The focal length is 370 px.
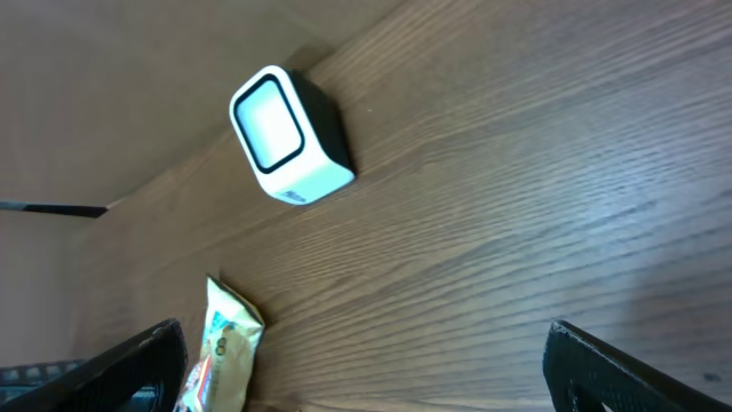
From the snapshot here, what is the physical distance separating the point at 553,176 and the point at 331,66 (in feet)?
0.895

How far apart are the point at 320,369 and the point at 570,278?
0.261 m

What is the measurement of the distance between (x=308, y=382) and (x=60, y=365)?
426mm

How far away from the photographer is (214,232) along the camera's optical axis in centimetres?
53.6

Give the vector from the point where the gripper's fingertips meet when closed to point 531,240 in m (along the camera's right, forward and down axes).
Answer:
(0.129, 0.187, -0.007)

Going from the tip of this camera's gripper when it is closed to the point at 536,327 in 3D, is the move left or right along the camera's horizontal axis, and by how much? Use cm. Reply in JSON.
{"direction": "right", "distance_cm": 12.9}

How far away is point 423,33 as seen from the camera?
1.177 feet

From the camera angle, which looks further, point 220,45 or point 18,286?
point 18,286

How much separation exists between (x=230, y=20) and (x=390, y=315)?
33.0cm

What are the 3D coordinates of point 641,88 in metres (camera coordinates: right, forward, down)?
(0.190, 0.251, -0.079)

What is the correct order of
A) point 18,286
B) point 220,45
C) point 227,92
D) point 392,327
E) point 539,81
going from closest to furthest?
point 539,81, point 392,327, point 220,45, point 227,92, point 18,286

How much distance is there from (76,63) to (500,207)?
0.452 m

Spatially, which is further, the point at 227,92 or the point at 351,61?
the point at 227,92

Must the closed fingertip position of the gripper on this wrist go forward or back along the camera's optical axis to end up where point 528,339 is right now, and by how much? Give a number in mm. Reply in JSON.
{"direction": "forward", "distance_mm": 181}

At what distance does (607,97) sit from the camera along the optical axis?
0.261 m

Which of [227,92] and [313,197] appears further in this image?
[227,92]

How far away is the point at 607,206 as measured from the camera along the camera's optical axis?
10.03 inches

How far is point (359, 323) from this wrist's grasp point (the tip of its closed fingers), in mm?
286

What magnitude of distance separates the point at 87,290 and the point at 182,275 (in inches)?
16.13

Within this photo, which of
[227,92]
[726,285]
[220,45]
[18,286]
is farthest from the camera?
[18,286]

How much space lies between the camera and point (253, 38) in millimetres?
396

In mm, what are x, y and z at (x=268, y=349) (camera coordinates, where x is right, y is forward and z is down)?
(-113, 444, 174)

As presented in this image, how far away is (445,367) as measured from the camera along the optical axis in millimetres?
312

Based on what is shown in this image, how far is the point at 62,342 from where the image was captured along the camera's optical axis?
34.15 inches

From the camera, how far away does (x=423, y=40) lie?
35.8 centimetres

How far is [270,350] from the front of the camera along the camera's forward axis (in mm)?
441

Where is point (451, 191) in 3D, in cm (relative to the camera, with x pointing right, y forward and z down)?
(7.7, 32.5, -1.1)
